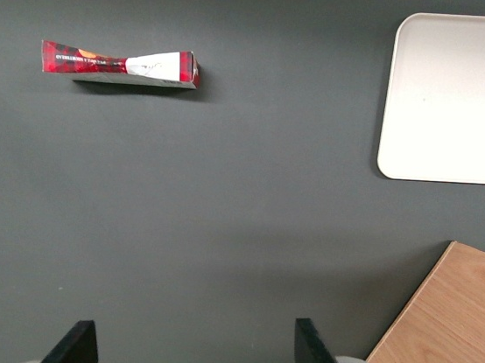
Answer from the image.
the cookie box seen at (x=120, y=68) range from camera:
0.466 metres.
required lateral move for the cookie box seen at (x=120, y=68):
Left.
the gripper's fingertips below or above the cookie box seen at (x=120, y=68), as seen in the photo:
Below.
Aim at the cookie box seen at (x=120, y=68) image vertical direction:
Up.
